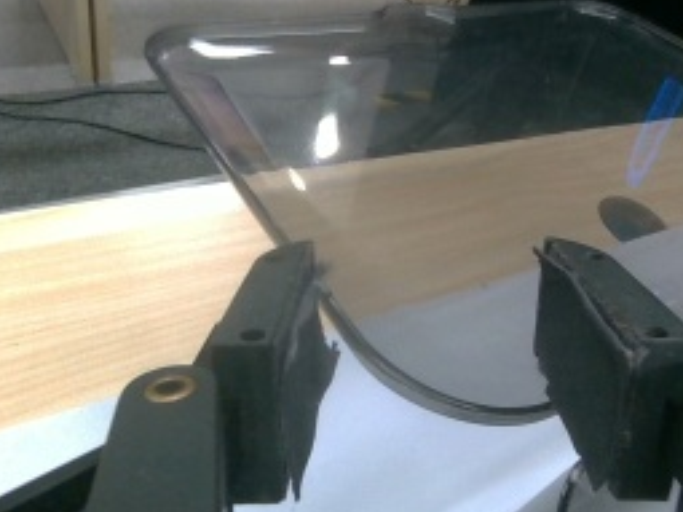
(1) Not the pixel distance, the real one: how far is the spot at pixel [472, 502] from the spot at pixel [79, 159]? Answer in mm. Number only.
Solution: 1174
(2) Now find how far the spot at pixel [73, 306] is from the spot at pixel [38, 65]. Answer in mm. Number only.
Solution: 1319
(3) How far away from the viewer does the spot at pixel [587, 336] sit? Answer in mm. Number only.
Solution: 76
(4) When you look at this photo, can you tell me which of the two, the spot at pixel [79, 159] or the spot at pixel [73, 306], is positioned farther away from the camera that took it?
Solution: spot at pixel [79, 159]
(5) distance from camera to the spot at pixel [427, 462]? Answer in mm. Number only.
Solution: 183
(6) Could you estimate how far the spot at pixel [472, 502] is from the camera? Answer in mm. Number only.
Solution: 178
